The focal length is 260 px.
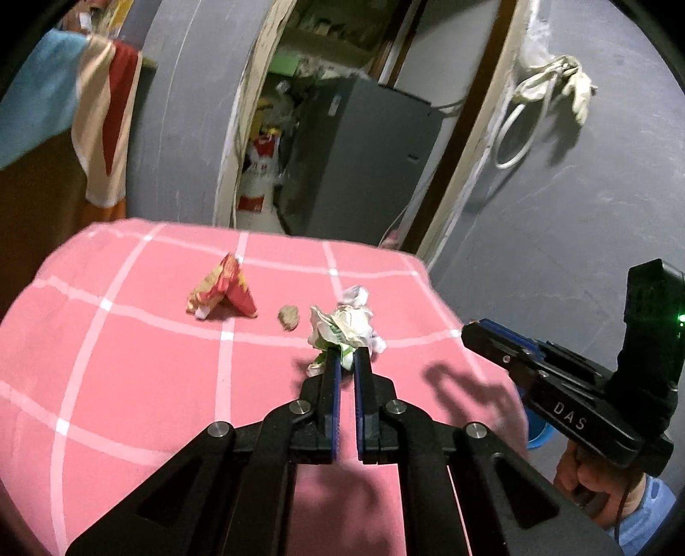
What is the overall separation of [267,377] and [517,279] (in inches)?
32.81

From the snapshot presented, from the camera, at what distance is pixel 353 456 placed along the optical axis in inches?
5.25

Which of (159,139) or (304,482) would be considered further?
(159,139)

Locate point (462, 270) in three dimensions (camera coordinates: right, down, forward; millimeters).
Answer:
(453, -71, 940)

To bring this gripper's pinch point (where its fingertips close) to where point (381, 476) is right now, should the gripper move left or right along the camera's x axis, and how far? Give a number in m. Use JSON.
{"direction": "right", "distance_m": 0.022}

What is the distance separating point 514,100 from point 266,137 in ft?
4.112

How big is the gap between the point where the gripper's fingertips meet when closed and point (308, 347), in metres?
0.077

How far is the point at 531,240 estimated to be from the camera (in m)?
0.672

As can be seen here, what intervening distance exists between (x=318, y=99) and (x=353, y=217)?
2.007ft

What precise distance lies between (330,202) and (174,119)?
740 mm

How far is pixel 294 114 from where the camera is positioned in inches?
48.67

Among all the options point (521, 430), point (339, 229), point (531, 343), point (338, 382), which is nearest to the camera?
point (338, 382)

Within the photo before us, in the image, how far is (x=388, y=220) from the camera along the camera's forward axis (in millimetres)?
1238

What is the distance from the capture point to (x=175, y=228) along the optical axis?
25.3cm

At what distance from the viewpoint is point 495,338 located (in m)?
0.150

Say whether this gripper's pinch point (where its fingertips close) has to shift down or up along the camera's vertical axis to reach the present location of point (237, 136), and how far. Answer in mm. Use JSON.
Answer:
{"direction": "up", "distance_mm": 380}

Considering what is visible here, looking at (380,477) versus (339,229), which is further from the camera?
(339,229)

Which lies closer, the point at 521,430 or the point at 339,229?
the point at 521,430

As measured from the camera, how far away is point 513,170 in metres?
0.705

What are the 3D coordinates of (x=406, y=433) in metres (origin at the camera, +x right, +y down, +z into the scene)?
(0.017, 0.041, 0.065)

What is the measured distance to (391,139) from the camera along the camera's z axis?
3.157 feet

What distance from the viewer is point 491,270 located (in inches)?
32.30

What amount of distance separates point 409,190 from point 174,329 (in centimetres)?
120.7

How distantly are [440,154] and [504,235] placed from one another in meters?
0.522

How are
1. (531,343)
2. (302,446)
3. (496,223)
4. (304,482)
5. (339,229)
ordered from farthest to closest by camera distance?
(339,229) > (496,223) > (531,343) > (304,482) > (302,446)

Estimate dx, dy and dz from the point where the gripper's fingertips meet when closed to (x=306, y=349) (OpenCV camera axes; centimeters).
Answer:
(-2.9, 1.3, 6.8)

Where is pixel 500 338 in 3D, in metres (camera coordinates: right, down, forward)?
(0.101, 0.032, 0.147)
